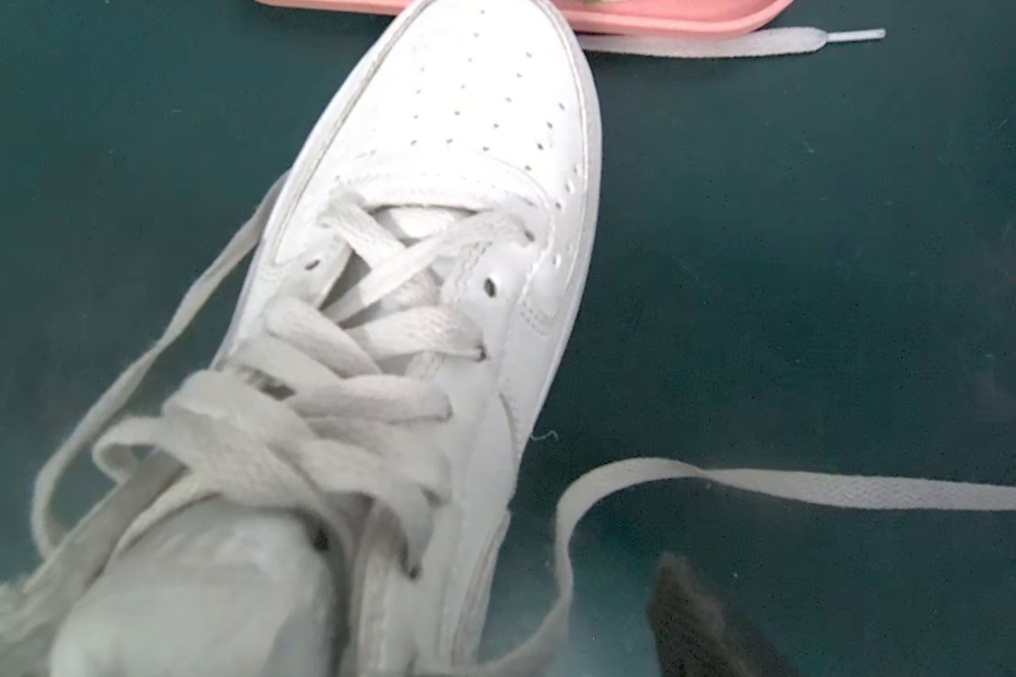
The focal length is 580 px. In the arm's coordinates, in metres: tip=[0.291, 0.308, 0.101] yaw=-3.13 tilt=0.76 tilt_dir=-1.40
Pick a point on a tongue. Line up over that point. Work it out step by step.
Tongue: pixel (200, 627)
Spot straight below the gripper: (436, 594)
Error right in the image ≈ -0.025 m
Error up in the image ≈ 0.002 m
Image right, in the arm's axes = (cos(yaw), sin(yaw)) = (cos(-3.13), sin(-3.13)) = (-1.000, -0.012)
Image up, in the arm's axes = (-sin(yaw), cos(yaw)) = (0.012, -1.000)
Move = error right × image right + error up × image up = -0.025 × (-1.000, -0.012) + 0.002 × (0.012, -1.000) = (0.025, -0.002) m
Goal = tip + move = (0.291, 0.308) + (0.025, -0.002) = (0.316, 0.306) m
Distance to move = √(0.025² + (-0.002)²) = 0.025 m
Lined up to begin with (within 0.02 m)? 0.025 ≥ 0.02, so no
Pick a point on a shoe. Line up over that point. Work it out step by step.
Shoe: pixel (339, 421)
Spot straight below the gripper: (436, 594)
Error right in the image ≈ -0.019 m
Error up in the image ≈ 0.027 m
Image right, in the arm's axes = (cos(yaw), sin(yaw)) = (cos(-3.13), sin(-3.13)) = (-1.000, -0.012)
Image up, in the arm's axes = (-sin(yaw), cos(yaw)) = (0.012, -1.000)
Move = error right × image right + error up × image up = -0.019 × (-1.000, -0.012) + 0.027 × (0.012, -1.000) = (0.019, -0.027) m
Goal = tip + move = (0.291, 0.308) + (0.019, -0.027) = (0.310, 0.281) m
Distance to move = √(0.019² + (-0.027)²) = 0.033 m
Lined up to begin with (within 0.02 m)? 0.033 ≥ 0.02, so no
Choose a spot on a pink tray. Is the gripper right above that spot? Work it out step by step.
Pink tray: pixel (725, 15)
Spot straight below the gripper: (436, 594)
Error right in the image ≈ 0.086 m
Error up in the image ≈ 0.151 m
Image right, in the arm's axes = (cos(yaw), sin(yaw)) = (cos(-3.13), sin(-3.13)) = (-1.000, -0.012)
Image up, in the arm's axes = (-sin(yaw), cos(yaw)) = (0.012, -1.000)
Move = error right × image right + error up × image up = 0.086 × (-1.000, -0.012) + 0.151 × (0.012, -1.000) = (-0.084, -0.152) m
Goal = tip + move = (0.291, 0.308) + (-0.084, -0.152) = (0.207, 0.156) m
Distance to move = √((-0.084)² + (-0.152)²) = 0.174 m
Lined up (within 0.02 m)? 0.174 ≥ 0.02, so no
